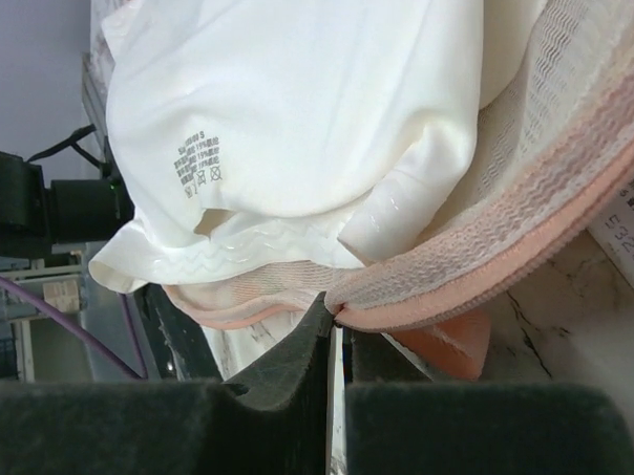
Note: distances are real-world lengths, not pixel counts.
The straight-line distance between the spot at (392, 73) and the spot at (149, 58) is one hundred twenty-three millimetres.
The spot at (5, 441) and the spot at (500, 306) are one hundred eight millimetres apart.
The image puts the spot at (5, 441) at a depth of thirty-three millimetres.
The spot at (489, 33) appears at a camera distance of one hundred four millimetres.
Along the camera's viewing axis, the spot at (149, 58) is one hundred ninety-three millimetres out.
